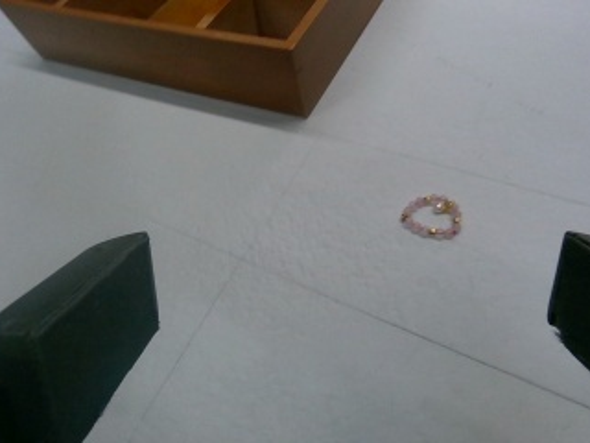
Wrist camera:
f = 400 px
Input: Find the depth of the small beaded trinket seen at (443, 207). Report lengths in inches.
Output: 8.0 in
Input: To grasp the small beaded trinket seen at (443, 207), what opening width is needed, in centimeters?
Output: 3.0 cm
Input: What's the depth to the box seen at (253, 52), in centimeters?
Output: 22.4 cm
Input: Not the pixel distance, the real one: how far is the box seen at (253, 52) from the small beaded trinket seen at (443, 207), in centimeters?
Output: 13.4 cm
